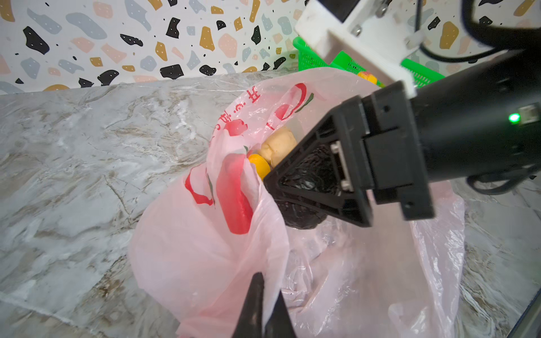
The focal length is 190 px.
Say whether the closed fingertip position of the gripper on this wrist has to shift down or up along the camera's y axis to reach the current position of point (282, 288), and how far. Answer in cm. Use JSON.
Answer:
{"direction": "down", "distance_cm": 7.7}

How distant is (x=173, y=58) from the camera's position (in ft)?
1.688

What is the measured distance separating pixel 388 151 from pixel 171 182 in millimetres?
301

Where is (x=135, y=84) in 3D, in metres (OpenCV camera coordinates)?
(-0.329, -0.218, 0.473)

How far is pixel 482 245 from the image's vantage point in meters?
0.299

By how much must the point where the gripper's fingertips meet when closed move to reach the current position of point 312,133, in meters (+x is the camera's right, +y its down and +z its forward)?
(0.030, -0.078, 0.029)

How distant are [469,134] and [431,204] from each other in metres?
0.038

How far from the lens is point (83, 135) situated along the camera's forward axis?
347 millimetres

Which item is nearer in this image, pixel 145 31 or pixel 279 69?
pixel 145 31

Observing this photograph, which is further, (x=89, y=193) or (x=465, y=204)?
(x=465, y=204)

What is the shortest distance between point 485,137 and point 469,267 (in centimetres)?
29.6

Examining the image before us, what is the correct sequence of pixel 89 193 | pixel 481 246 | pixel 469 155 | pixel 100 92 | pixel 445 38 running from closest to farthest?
1. pixel 469 155
2. pixel 89 193
3. pixel 481 246
4. pixel 100 92
5. pixel 445 38

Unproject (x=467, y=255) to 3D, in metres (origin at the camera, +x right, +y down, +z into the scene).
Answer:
(0.303, 0.107, 0.285)

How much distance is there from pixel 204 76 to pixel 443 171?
0.626 meters

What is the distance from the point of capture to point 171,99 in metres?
0.451

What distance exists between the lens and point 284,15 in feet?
1.875

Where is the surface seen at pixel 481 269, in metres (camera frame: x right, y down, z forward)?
(0.312, 0.123, 0.274)

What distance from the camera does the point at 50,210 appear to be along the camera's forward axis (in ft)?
0.838

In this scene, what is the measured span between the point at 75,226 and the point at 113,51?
16.19 inches

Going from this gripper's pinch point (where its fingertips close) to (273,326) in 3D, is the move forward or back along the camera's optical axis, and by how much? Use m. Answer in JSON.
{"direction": "back", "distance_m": 0.032}

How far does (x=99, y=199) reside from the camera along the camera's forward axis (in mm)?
274

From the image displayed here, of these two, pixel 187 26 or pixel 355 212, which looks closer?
pixel 355 212

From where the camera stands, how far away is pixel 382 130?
0.099 m

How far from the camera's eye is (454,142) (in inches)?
3.83

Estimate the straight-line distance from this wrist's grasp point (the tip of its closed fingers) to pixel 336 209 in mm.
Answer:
65

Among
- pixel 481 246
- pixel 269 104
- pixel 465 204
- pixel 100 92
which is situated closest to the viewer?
pixel 269 104

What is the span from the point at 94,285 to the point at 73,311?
24 millimetres
